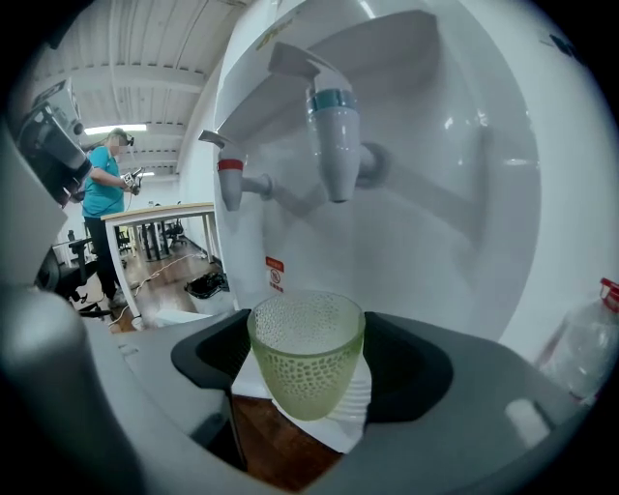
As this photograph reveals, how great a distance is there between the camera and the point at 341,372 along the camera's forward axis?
0.057 meters

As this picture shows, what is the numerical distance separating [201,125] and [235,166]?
283.0 cm

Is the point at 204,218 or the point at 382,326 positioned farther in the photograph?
the point at 204,218

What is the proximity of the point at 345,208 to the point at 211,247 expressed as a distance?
91.14 inches

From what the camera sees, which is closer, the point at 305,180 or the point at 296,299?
the point at 296,299

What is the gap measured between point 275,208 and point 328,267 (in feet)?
0.270

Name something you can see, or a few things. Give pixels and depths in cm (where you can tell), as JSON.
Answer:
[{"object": "blue tap", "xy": [335, 146]}, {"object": "pale green dimpled cup", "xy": [307, 353]}, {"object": "red tap", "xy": [231, 184], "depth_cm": 11.9}]

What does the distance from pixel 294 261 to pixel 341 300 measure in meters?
0.070

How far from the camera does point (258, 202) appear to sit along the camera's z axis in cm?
16.3

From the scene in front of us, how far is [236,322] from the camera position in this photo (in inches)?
2.64

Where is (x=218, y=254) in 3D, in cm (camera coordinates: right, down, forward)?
(-123.5, 13.7, 179.6)

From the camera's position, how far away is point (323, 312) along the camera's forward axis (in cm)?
9.7

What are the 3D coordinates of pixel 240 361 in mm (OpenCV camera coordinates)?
(-38, 65, 64)

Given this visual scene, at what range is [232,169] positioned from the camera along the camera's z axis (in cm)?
11.6

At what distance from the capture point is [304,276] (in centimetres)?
14.6

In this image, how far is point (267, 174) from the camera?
14.7 centimetres

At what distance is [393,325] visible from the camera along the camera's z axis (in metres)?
0.059
